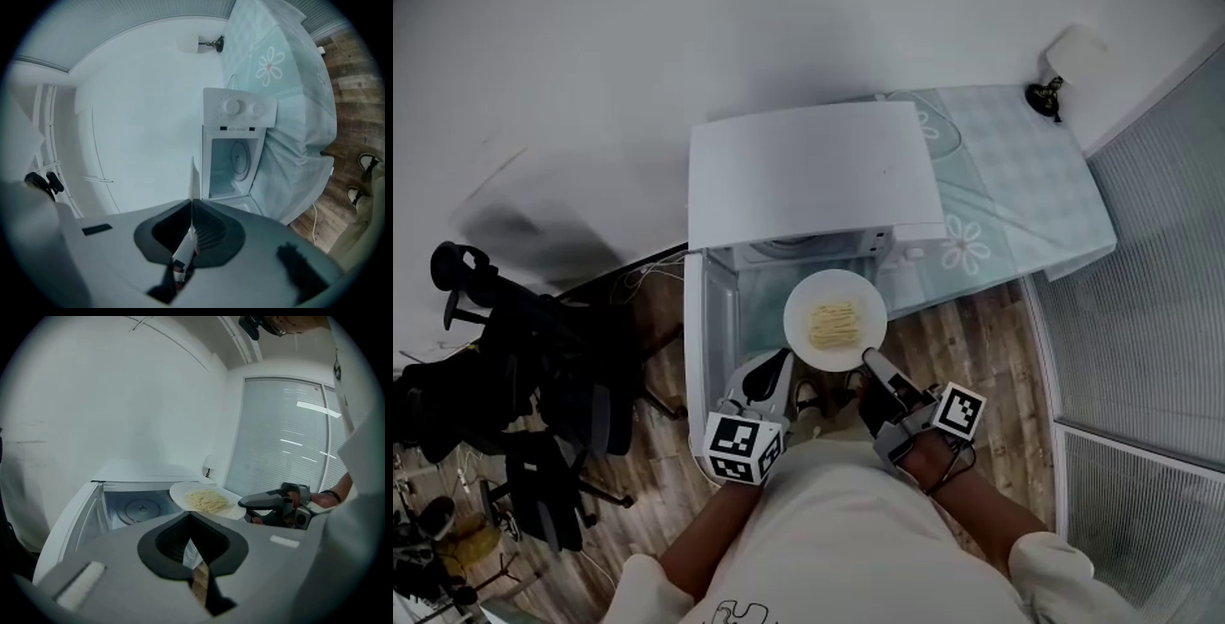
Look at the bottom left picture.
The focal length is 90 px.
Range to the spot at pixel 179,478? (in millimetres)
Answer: roughly 349 mm
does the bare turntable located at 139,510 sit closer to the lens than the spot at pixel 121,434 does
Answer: yes
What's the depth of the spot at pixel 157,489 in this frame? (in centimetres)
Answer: roughly 27.3 cm
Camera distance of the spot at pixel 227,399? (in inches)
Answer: roughly 42.0 in
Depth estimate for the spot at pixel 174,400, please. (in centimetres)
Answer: roughly 64.7 cm
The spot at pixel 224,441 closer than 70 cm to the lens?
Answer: no
